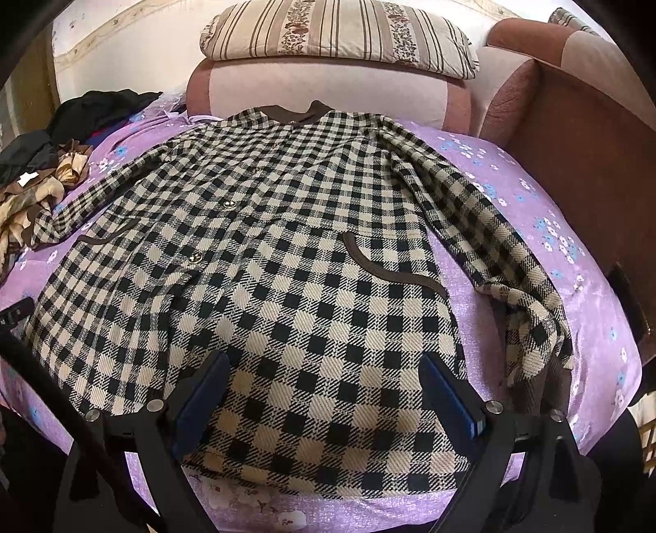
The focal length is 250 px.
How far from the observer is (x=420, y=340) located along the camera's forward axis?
0.577ft

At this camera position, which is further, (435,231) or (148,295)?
(435,231)

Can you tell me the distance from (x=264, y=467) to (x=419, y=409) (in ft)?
0.346

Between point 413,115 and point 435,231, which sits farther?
point 413,115

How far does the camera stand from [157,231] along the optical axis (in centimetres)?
21.9

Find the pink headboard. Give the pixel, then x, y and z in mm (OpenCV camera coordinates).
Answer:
[320,90], at (-9, -484, 503)

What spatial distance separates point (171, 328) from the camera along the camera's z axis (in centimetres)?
16.8

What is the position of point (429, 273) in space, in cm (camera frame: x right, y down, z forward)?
(9.8, -0.8, 22.0)

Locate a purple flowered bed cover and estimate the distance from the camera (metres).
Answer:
(533,197), 0.379 metres

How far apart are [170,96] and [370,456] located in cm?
98.7

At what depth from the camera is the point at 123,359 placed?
5.97 inches

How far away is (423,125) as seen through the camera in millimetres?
539

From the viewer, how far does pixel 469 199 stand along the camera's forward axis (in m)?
0.240

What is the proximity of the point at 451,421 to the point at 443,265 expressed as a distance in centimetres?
19.8

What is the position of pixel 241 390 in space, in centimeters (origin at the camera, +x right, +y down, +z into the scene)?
(-5.6, 7.3, 15.2)

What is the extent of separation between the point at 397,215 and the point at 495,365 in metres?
0.195

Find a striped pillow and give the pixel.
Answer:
[336, 37]

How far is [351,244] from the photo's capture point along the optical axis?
0.245 m

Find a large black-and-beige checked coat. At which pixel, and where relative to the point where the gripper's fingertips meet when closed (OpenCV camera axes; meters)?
(295,262), offset (-0.027, -0.054, 0.100)

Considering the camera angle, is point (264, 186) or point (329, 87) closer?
point (264, 186)

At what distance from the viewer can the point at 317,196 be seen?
300mm
